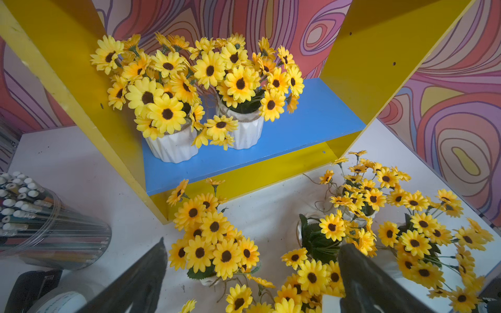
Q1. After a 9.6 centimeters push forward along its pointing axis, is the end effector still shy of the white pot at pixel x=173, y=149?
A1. yes

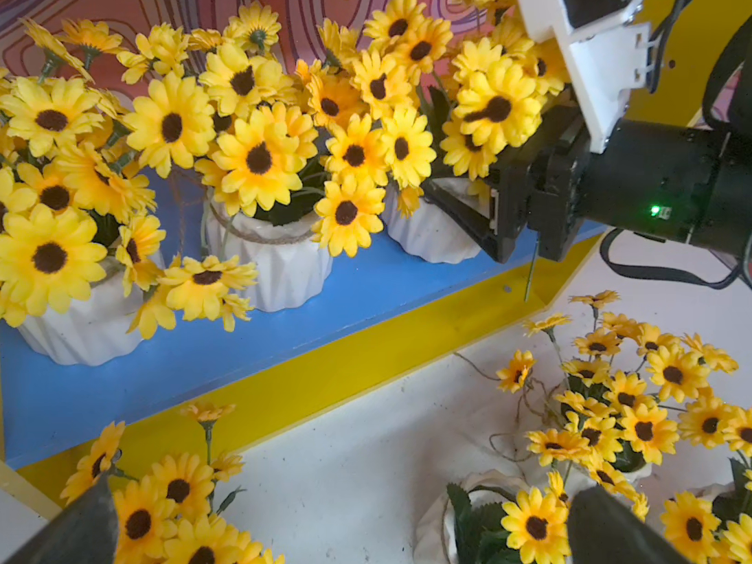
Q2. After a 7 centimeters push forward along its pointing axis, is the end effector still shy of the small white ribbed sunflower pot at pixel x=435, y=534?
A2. yes

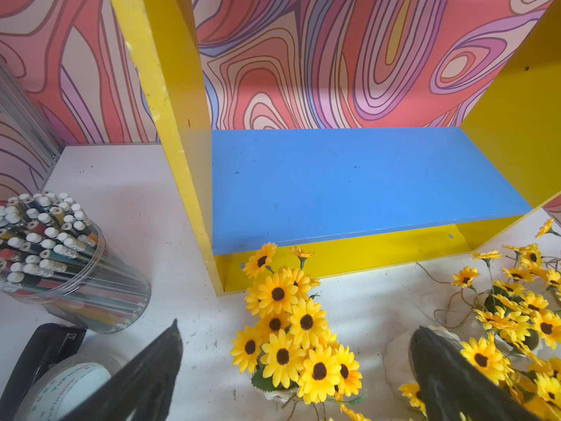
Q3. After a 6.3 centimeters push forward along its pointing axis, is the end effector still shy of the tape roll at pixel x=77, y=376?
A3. yes

